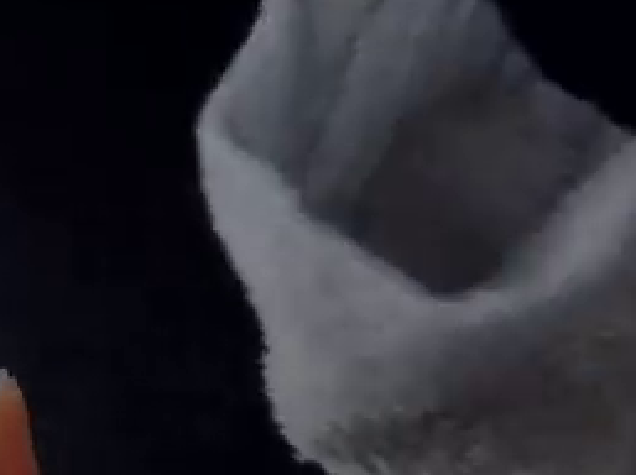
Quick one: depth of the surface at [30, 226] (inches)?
13.4in

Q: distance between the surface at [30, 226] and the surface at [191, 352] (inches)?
2.8in

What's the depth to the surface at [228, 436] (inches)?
11.0in

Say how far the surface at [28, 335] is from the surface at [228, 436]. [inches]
2.9in

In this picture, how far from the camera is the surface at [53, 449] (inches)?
12.3in

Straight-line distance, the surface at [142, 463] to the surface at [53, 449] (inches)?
1.2in

